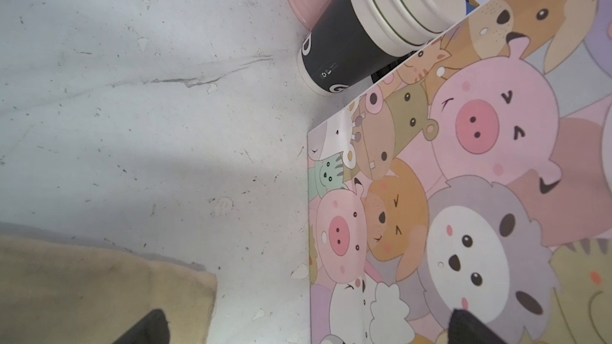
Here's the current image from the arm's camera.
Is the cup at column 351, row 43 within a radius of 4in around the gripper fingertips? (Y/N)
N
